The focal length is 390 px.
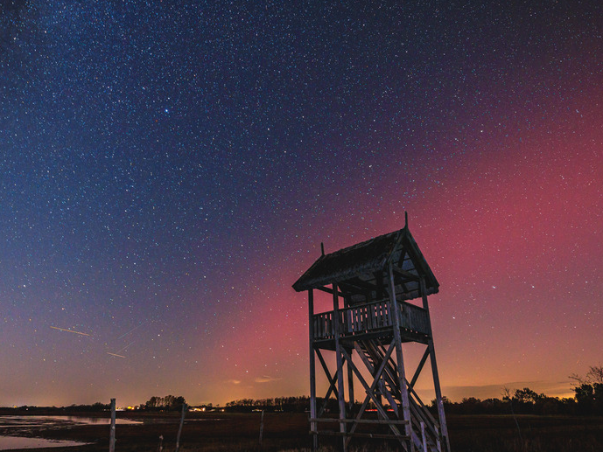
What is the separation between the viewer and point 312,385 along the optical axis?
1749 centimetres

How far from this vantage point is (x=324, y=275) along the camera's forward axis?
1764cm

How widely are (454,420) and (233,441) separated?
3190 centimetres

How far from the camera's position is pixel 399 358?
565 inches

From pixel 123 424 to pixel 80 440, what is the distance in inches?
1049

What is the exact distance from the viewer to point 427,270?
18.7 m

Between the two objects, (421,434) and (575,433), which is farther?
(575,433)

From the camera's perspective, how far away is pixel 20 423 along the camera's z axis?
56403mm

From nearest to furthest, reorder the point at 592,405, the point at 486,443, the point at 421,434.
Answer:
1. the point at 421,434
2. the point at 486,443
3. the point at 592,405

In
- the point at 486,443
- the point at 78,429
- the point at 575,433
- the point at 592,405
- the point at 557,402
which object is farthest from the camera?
the point at 557,402

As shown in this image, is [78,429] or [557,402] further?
[557,402]

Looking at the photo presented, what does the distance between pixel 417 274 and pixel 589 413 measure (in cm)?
5314

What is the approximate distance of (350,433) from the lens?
15.2 metres

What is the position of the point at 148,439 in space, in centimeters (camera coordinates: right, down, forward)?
(-1171, 1659, 2889)

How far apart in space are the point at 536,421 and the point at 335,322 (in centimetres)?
4075

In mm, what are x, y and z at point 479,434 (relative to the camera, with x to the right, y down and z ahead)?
(12136, 14583, 26646)

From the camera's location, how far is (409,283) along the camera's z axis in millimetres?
19578

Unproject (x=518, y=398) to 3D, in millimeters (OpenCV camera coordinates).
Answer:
(39607, 32252, 71792)

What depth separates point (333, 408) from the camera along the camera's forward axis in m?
32.8

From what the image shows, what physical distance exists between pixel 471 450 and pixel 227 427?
32.7 metres

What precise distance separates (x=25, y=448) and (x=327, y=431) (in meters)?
20.7

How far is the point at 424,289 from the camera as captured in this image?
1840 cm

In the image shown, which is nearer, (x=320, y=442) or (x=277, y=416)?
(x=320, y=442)
